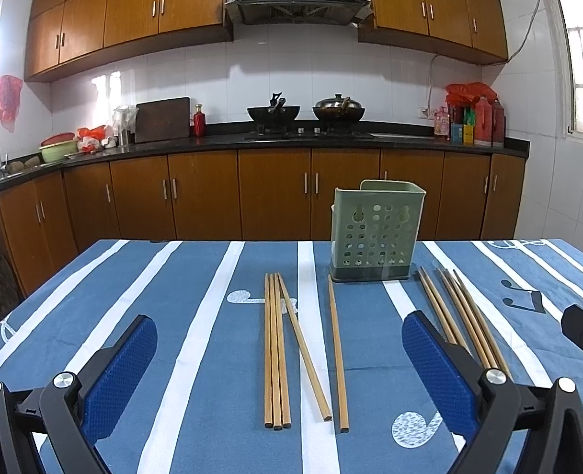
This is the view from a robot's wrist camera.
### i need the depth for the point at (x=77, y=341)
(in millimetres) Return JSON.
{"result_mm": 278}

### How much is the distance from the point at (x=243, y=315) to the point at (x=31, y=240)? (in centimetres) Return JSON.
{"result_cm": 150.3}

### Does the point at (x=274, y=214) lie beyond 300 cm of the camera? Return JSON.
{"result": false}

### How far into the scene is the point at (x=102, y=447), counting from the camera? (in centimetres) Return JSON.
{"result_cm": 16.1}

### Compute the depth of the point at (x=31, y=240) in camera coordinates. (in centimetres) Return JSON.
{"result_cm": 110.7}

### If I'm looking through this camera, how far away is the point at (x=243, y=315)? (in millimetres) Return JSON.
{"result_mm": 362}

